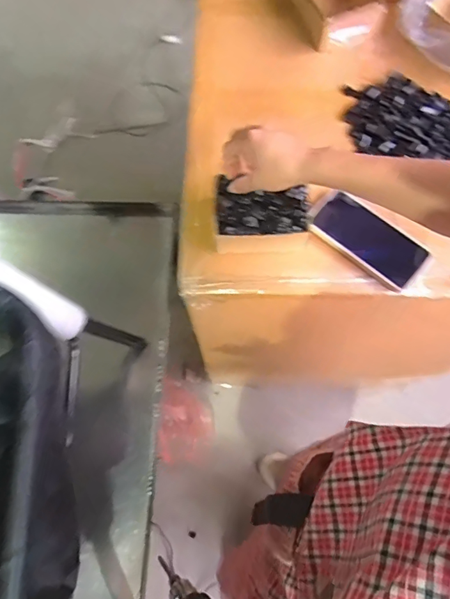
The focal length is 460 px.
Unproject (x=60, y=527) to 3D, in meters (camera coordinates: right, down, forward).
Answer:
(-0.157, 0.218, 0.436)

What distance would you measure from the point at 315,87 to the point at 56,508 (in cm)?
67.2

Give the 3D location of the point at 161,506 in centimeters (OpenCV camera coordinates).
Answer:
(-16.7, 54.3, 119.7)

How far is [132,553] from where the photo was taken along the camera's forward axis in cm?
61.4

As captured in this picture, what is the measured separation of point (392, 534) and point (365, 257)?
0.410 meters

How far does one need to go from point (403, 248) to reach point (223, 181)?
10.15 inches

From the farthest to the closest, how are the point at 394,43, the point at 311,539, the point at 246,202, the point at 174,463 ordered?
1. the point at 174,463
2. the point at 394,43
3. the point at 246,202
4. the point at 311,539

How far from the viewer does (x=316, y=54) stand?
0.727 metres

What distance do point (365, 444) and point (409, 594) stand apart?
0.114 metres

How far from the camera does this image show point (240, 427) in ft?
4.509

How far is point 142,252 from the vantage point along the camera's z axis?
805 mm

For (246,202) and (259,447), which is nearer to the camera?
(246,202)

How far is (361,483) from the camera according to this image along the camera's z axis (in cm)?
33.1

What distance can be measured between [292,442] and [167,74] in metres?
1.426

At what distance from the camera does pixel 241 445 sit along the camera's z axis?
1365 millimetres

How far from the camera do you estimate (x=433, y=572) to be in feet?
0.720

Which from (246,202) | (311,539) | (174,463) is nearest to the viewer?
(311,539)

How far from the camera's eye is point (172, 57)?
1772 mm

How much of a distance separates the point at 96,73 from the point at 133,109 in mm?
203

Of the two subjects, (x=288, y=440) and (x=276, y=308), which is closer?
(x=276, y=308)

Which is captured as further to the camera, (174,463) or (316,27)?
(174,463)

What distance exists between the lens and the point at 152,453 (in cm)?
65.2

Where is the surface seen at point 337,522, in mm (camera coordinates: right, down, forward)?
(84, 166, 340)
